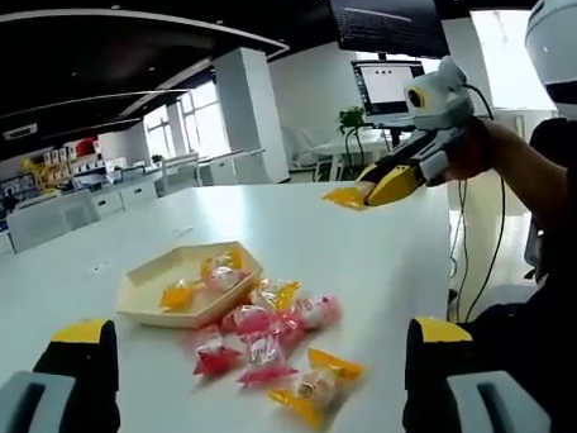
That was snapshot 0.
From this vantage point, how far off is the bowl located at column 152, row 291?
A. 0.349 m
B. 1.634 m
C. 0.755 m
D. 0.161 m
A
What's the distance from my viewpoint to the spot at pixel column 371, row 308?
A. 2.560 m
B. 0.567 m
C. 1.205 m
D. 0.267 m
D
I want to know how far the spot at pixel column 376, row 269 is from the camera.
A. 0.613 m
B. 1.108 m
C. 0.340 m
C
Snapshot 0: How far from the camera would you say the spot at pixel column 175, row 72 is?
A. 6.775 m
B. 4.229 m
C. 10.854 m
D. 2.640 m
B
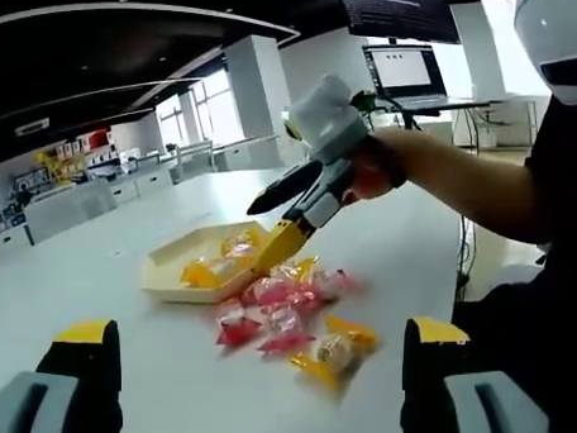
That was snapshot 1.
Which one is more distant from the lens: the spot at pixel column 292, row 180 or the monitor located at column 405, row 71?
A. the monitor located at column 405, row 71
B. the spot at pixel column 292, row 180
A
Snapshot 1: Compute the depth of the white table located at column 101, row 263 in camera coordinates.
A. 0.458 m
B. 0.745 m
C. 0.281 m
A
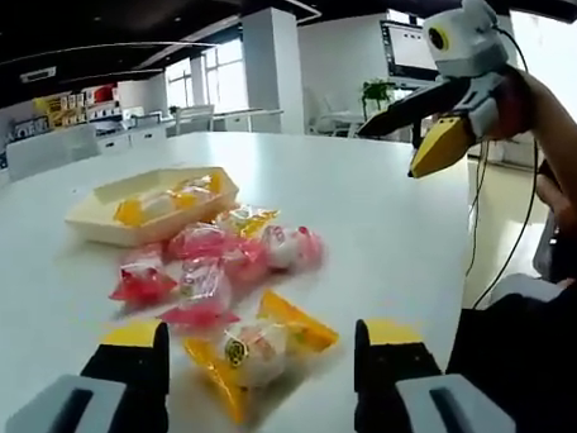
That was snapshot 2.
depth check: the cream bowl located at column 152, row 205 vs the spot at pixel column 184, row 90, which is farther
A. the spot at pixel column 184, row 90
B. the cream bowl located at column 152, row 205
A
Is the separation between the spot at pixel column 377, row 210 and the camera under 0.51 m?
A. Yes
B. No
A
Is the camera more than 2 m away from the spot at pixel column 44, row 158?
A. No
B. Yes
A
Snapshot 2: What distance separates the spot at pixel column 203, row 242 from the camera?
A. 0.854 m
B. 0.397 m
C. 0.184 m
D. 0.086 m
C
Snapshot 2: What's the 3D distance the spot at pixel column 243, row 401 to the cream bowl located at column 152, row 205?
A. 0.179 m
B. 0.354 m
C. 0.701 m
A
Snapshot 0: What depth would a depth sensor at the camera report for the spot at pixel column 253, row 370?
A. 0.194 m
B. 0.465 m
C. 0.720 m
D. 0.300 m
A
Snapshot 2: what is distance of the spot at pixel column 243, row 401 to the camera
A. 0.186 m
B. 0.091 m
B
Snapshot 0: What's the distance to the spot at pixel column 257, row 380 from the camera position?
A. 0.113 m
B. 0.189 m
B
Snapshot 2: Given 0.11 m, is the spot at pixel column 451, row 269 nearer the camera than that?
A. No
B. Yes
A
